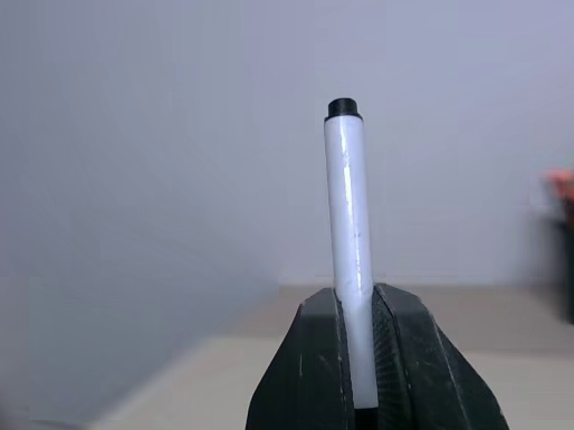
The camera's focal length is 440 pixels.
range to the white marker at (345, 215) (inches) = 4.0
